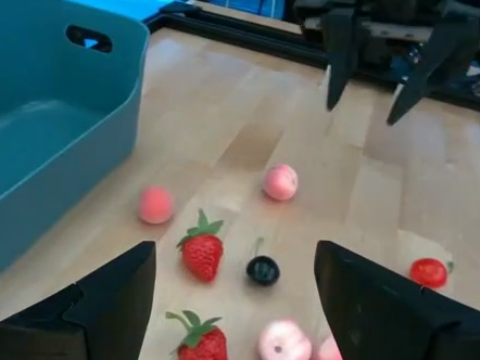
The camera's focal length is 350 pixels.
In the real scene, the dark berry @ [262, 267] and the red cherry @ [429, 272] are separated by 0.134 m, point to point.
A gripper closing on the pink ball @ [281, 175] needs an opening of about 0.031 m.
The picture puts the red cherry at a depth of 0.274 m.
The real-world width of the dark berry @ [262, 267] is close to 0.024 m.
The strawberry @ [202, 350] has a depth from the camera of 0.209 m.
